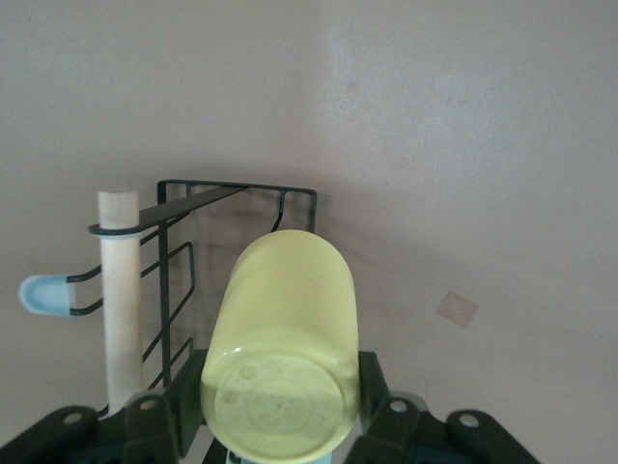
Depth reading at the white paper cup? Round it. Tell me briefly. There isn't a white paper cup in this view.
